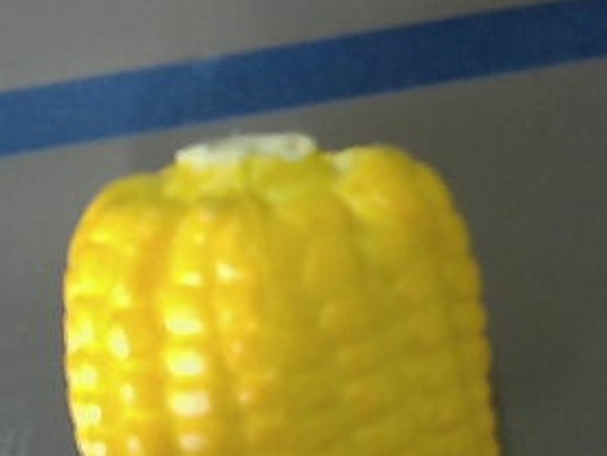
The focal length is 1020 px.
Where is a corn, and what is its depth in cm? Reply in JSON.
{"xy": [280, 393], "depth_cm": 11.4}
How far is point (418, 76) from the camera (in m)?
0.156
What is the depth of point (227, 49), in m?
0.155
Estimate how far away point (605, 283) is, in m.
0.160
